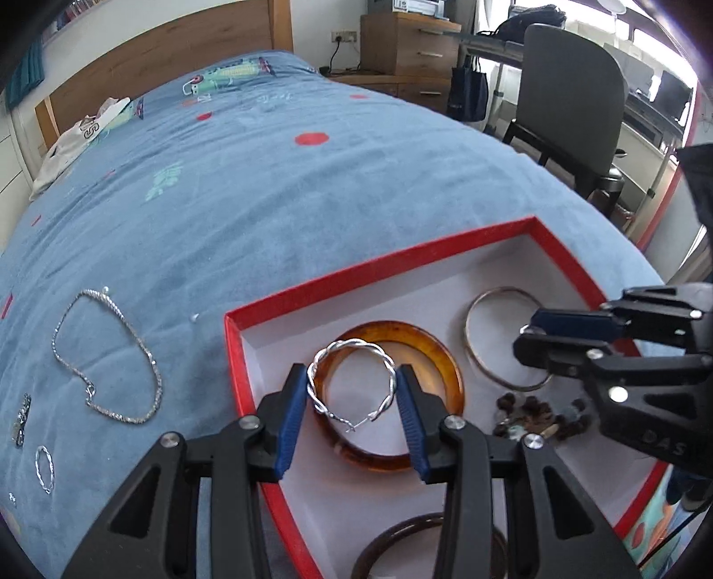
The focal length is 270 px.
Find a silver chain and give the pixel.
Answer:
(104, 356)

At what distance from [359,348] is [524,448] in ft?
0.30

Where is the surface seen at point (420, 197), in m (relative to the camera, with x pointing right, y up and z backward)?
(0.057, 0.086, -0.214)

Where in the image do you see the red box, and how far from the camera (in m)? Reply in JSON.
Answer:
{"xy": [356, 272], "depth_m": 0.128}

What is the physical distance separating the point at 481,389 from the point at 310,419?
88 millimetres

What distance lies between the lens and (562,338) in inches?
4.01

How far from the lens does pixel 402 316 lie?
0.15 metres

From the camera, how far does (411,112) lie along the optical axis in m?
0.40

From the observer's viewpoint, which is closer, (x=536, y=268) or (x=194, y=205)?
(x=536, y=268)

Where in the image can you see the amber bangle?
(439, 356)

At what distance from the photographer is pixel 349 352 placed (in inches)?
5.41

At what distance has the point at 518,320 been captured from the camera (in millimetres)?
148

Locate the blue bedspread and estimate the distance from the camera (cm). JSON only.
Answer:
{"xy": [267, 187], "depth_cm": 23.1}

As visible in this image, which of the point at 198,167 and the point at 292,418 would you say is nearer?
the point at 292,418

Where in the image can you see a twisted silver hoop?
(351,385)

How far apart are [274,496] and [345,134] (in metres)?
0.37

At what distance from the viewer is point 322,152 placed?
10.81 inches

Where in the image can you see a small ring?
(44, 470)

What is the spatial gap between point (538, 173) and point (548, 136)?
66.0 centimetres

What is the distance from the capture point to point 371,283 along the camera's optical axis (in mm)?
138

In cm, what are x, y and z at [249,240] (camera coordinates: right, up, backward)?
(-7.6, 4.4, -18.7)

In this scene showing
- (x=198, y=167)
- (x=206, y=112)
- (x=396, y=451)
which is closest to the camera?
(x=396, y=451)

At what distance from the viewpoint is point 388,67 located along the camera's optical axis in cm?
111.8
